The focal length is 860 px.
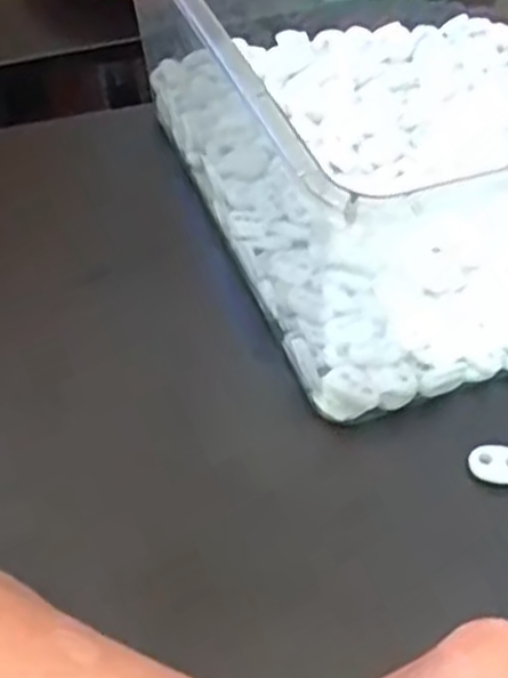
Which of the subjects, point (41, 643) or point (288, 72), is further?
point (288, 72)

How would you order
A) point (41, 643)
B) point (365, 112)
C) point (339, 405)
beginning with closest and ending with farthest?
1. point (41, 643)
2. point (339, 405)
3. point (365, 112)

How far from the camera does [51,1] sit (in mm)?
616

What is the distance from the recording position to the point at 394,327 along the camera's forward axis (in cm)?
38.7

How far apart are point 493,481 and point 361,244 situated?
0.127 meters

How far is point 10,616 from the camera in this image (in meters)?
0.257

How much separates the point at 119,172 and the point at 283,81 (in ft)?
0.360

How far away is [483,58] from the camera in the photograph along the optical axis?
53.9 centimetres

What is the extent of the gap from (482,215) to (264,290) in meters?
0.114

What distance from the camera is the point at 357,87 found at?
0.502m

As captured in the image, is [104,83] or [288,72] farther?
[104,83]

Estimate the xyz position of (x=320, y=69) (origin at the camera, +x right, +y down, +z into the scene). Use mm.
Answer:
(40, -161, 503)

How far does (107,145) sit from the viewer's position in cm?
48.0

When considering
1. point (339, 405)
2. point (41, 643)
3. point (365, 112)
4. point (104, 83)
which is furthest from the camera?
point (104, 83)

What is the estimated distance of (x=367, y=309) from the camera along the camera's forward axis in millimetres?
393

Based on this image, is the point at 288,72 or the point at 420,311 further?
the point at 288,72

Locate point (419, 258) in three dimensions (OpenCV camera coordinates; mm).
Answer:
(79, -39, 412)

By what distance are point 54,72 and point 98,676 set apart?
2.217 feet

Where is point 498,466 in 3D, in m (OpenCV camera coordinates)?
(0.097, 0.049, 0.358)

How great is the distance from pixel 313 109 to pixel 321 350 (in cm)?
16.2

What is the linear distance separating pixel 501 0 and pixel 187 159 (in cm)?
27.4

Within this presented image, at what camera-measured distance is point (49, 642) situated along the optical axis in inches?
9.90

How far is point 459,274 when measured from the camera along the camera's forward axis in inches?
16.17
